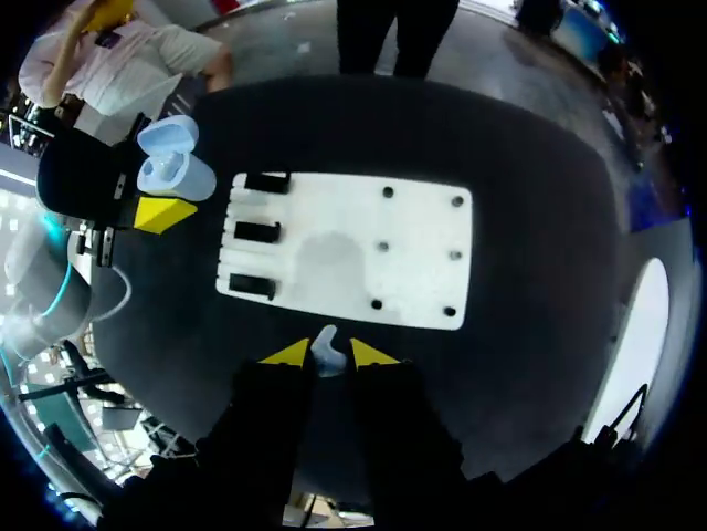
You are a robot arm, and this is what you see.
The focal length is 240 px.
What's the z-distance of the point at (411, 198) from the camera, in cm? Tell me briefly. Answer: From the viewpoint of this photo, the point at (411, 198) is 24.4 centimeters away.
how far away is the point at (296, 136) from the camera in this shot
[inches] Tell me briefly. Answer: In this image, the depth of the point at (296, 136) is roughly 10.9 inches.
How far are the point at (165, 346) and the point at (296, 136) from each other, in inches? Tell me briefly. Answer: The point at (165, 346) and the point at (296, 136) are 15.2 inches apart.
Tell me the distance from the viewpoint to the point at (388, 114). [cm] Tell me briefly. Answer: In this image, the depth of the point at (388, 114) is roughly 26.0 centimeters.
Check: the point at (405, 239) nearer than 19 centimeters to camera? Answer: no
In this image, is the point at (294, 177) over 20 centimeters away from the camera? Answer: yes
